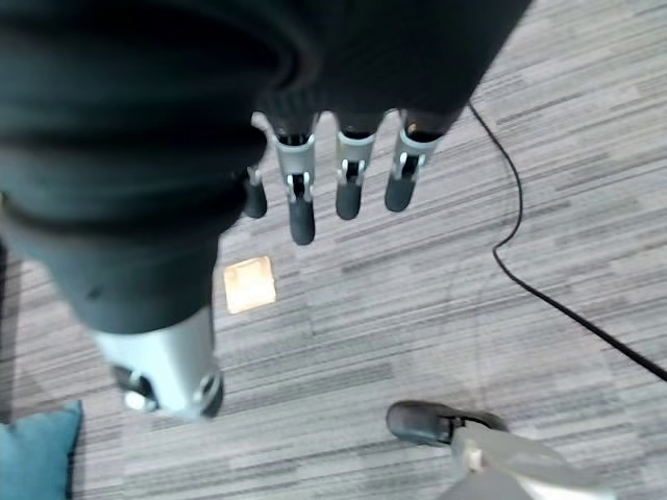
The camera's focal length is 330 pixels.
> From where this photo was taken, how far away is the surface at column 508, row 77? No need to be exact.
~0.66m
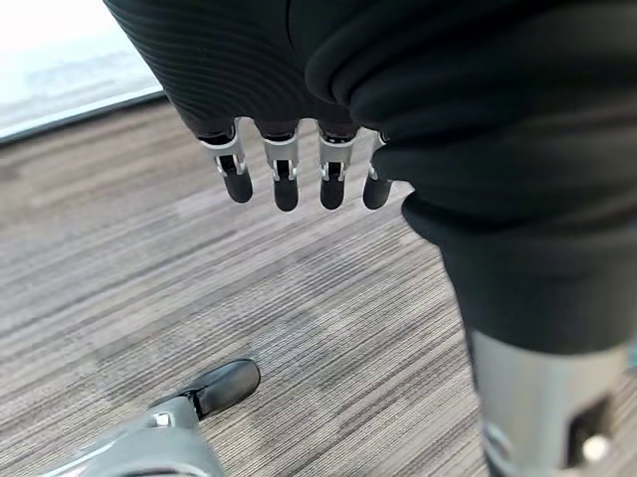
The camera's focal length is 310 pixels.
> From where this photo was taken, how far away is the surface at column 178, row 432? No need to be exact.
~0.27m
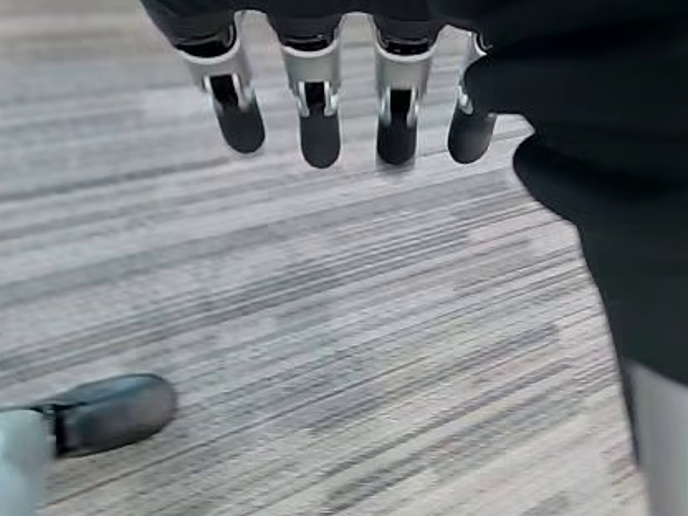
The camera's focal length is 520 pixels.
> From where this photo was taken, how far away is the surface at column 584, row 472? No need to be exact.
~0.65m
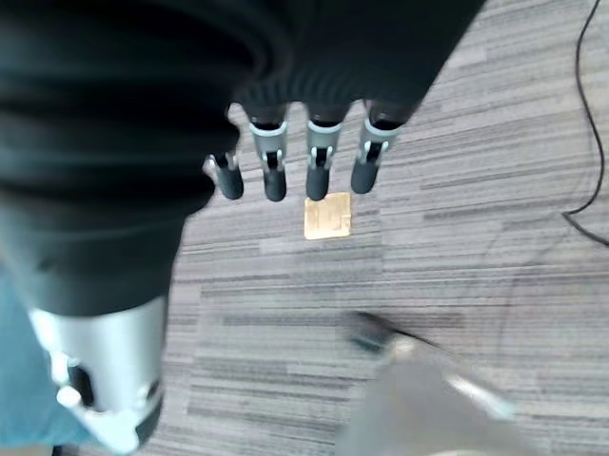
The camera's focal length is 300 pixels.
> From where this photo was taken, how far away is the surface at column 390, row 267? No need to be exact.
~0.58m
